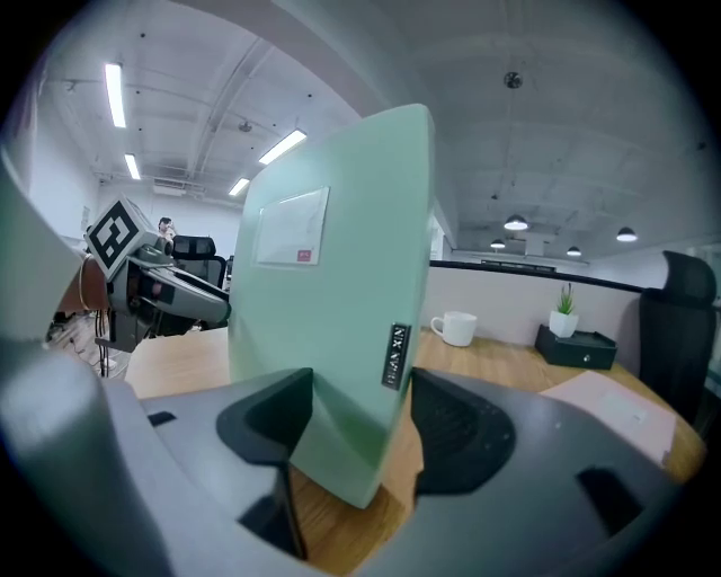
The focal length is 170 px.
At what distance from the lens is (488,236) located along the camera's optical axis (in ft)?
15.81

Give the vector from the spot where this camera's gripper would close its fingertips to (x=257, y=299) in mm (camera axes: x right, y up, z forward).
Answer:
(-75, 41, 17)

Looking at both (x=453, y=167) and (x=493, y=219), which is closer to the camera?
(x=453, y=167)

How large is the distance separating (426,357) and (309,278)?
39.4 centimetres

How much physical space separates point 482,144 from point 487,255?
3865 mm

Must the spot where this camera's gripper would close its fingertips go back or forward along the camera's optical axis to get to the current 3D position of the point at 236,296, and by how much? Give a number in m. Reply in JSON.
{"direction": "forward", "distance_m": 0.034}

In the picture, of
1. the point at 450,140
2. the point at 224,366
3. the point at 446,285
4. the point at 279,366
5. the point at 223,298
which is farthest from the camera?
the point at 450,140

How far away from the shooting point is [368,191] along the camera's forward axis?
8.6 centimetres

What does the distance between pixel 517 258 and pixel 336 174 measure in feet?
22.54

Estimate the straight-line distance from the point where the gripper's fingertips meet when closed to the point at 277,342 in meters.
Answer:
0.05

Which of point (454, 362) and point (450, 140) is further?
point (450, 140)

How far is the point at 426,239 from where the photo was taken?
0.08 metres

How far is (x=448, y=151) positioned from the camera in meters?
2.59

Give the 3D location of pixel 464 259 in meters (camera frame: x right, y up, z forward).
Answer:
(3.663, 0.843, 5.372)

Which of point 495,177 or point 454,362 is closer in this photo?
point 454,362

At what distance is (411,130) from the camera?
0.08m

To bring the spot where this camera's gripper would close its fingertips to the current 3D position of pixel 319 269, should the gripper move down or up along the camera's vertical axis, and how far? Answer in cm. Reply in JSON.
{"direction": "up", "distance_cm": 6.1}

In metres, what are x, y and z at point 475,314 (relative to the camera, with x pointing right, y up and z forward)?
(0.403, -0.109, 0.520)

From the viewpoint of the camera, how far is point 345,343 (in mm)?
89

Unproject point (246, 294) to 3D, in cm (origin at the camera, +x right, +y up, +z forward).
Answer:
(-9.9, -0.9, 13.2)

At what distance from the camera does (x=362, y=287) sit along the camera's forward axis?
0.281 feet

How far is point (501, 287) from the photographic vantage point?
0.47 m

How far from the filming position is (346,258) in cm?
9.1

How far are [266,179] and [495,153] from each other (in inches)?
162.48

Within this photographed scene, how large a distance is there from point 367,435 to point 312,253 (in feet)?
0.36

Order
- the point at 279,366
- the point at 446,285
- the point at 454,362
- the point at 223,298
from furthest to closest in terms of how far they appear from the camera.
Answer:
the point at 446,285
the point at 454,362
the point at 223,298
the point at 279,366

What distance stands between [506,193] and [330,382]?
5163 millimetres
